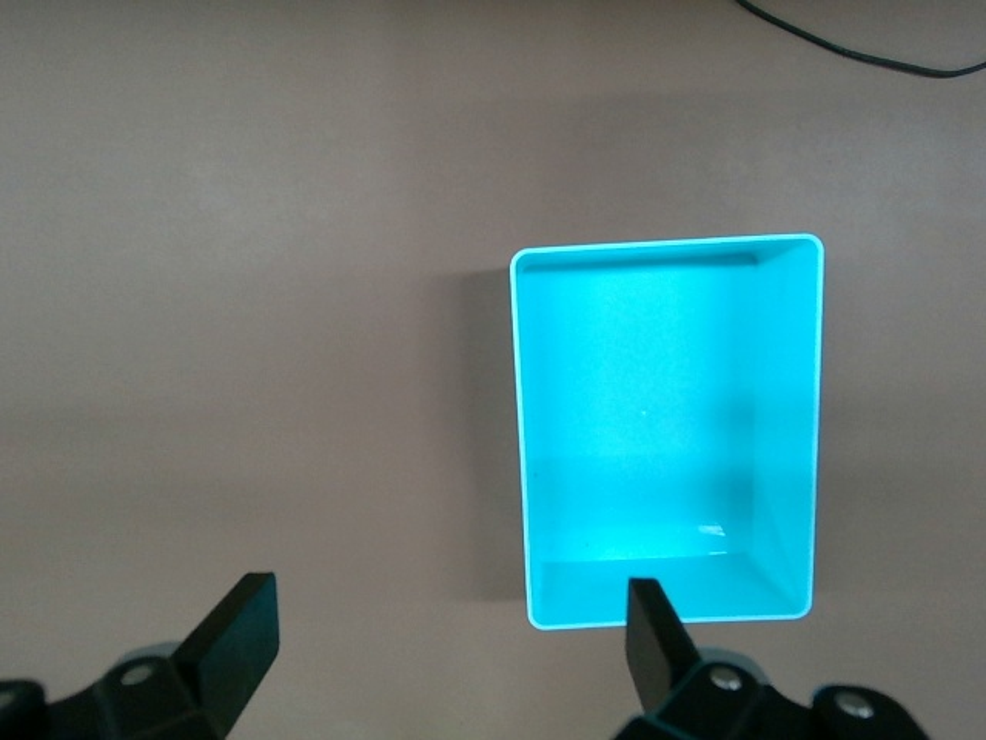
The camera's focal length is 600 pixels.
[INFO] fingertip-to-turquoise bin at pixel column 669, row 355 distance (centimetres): 45
